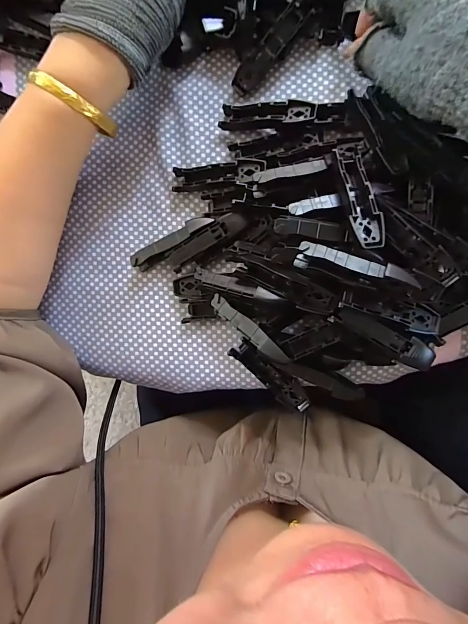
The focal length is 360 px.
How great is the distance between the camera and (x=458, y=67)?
184 millimetres

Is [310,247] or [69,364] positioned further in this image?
[69,364]

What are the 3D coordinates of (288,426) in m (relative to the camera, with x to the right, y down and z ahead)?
(0.048, 0.101, 0.314)

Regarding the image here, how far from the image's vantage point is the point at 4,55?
11.62 inches

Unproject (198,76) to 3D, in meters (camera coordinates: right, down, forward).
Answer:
(-0.027, -0.180, 0.273)

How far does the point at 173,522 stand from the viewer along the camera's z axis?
0.219 m

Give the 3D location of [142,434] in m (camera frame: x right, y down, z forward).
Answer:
(-0.071, 0.095, 0.277)

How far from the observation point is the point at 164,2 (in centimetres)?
21.8

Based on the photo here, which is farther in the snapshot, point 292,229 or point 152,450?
point 152,450

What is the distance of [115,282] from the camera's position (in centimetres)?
28.1

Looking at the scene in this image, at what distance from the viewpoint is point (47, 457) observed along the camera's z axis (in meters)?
0.203

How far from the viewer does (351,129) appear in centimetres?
26.0

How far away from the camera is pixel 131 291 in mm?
280

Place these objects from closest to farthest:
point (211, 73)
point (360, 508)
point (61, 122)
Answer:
point (61, 122) < point (360, 508) < point (211, 73)

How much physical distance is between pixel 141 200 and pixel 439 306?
0.236m

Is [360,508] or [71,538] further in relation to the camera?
[360,508]

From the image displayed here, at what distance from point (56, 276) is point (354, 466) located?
0.279 m

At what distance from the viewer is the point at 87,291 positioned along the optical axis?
11.18 inches

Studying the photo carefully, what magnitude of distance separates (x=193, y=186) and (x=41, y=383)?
0.556 ft

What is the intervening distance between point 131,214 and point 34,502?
20.1 centimetres

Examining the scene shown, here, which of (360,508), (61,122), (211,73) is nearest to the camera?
(61,122)

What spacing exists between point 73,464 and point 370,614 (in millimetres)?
194

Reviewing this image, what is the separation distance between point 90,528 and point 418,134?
1.000ft
